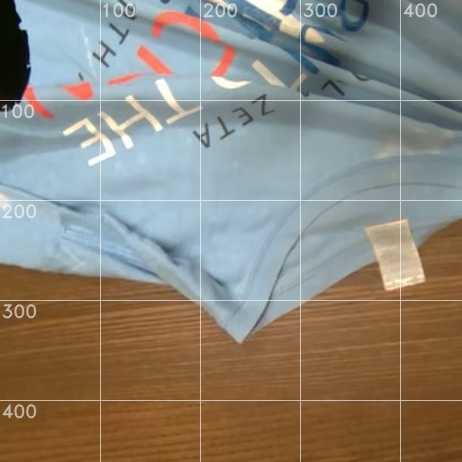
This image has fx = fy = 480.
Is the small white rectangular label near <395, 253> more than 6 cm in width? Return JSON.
{"answer": false}
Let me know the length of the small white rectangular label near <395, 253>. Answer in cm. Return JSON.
{"answer_cm": 4.5}
